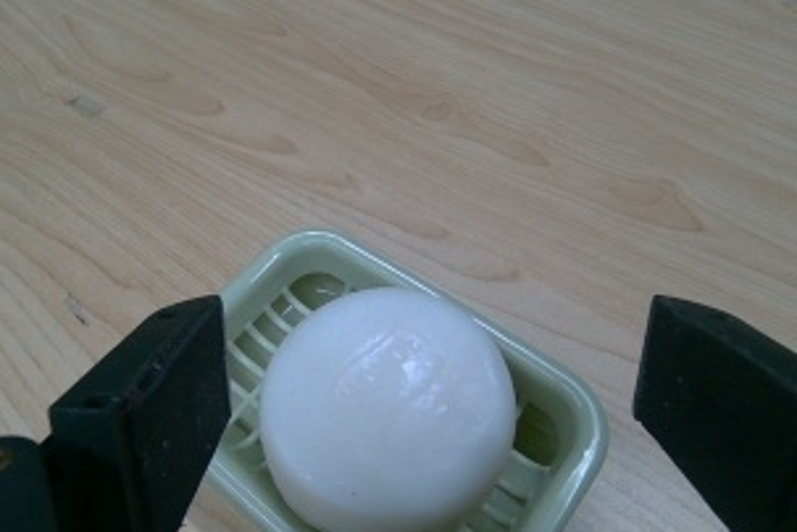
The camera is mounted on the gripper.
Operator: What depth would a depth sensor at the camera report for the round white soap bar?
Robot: 5.4 inches
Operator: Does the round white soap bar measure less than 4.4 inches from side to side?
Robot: yes
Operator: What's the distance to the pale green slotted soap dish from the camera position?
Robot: 5.7 inches
